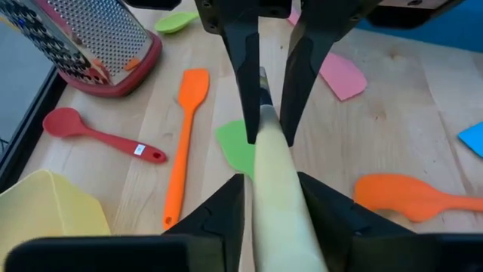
I need to center on the green spatula. Shift left or right? Should be left.
What advance is still needed to bring the fingertips level with the green spatula? Something like 0.150 m.
What lateral offset separates the pale handle from the gripper's fingertips? From here, 0.001 m to the right.
